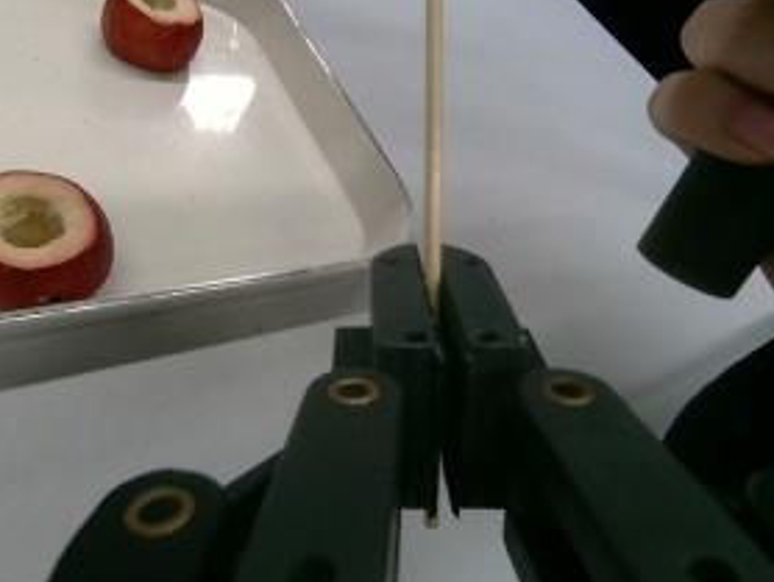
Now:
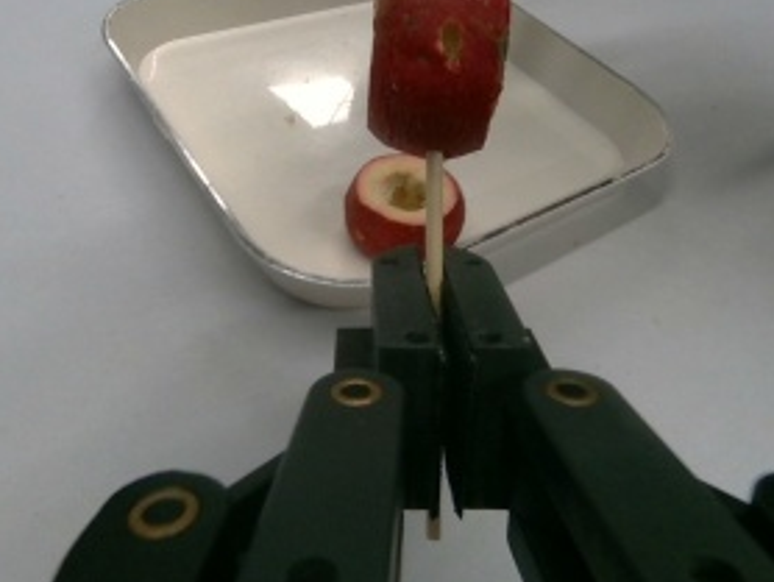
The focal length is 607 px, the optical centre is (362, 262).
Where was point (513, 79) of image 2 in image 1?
[290, 128]
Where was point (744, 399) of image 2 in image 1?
hidden
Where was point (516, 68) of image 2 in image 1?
[299, 117]
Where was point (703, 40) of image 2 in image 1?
[513, 146]
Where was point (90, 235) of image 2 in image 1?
out of view
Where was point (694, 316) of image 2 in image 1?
hidden
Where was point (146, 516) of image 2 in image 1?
on the gripper
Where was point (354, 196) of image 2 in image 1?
out of view
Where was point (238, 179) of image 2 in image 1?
out of view
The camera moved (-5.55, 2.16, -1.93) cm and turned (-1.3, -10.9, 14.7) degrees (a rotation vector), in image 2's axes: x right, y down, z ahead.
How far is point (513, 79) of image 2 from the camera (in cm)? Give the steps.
Same point in image 1: (290, 128)
Lens distortion: small
Without the rotation = (290, 128) rotated by (1.3, 10.9, -14.7) degrees = (371, 123)
Shift in x = 371 - 513 = -142 px
Pixels from centre = 371 - 362 = 9 px
Depth = (focal length * move right - pixels from centre * move ahead) / shift = (607 * (-5.55) - 9 * (-1.93)) / (-142) = (-3368.85 - (-17.37)) / (-142) = -3351.48 / (-142) = 23.6 cm
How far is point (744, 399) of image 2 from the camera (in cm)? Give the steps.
Same point in image 1: hidden, so can't triangulate
Estimated depth ~ 15.1 cm
